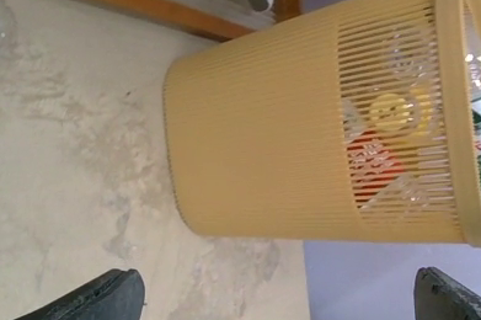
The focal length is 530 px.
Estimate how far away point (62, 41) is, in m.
0.432
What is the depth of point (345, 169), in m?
0.436
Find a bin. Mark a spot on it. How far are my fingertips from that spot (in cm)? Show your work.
Where the fingertips would meet: at (276, 277), depth ≈ 14.8 cm
Bin: at (322, 152), depth ≈ 44.3 cm
Ahead = object depth - fingertip depth = 44.3 - 14.8 = 29.5 cm
Right of the fingertips ≈ 2.4 cm
Down from the fingertips ≈ -5.7 cm
Straight-line distance = sqrt(ahead^2 + right^2 + down^2) = sqrt(29.5^2 + 2.4^2 + (-5.7)^2) = 30.1 cm
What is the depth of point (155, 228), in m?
0.510
